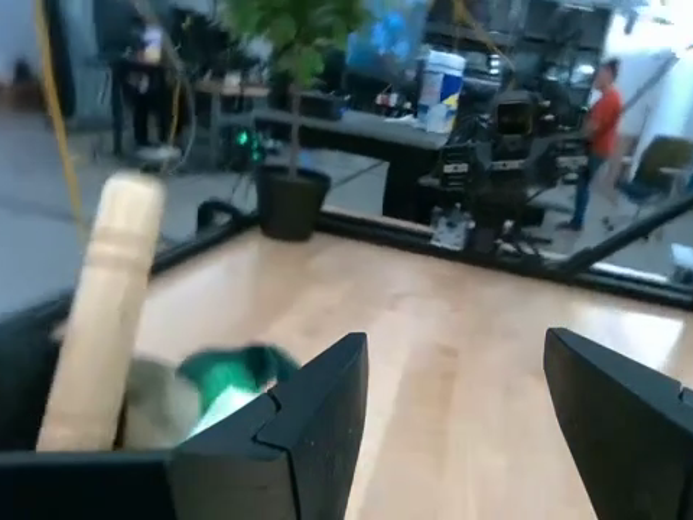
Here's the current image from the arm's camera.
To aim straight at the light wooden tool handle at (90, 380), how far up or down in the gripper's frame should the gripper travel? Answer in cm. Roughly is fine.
2 centimeters down
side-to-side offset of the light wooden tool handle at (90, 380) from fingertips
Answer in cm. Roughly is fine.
10 centimeters to the left
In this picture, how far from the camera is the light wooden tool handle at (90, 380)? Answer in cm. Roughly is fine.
13 centimeters
